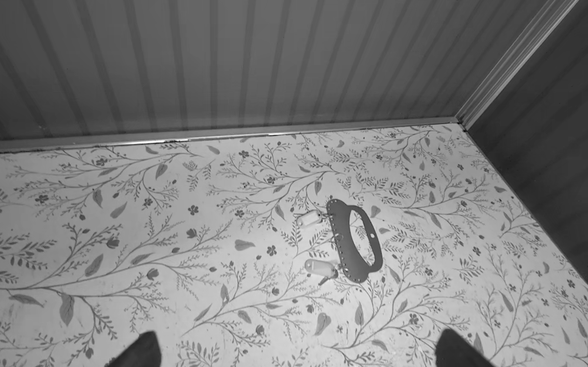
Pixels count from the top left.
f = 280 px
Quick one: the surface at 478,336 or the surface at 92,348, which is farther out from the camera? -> The surface at 478,336.
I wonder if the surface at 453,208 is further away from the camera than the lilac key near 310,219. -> Yes.
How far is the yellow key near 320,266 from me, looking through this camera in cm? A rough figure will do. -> 46 cm.
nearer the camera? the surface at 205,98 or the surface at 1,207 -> The surface at 1,207.
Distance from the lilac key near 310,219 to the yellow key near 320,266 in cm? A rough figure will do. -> 8 cm.
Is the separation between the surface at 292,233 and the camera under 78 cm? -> Yes.
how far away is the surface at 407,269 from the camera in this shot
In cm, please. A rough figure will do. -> 49 cm.
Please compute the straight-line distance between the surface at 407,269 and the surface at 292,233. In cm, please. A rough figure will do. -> 21 cm.
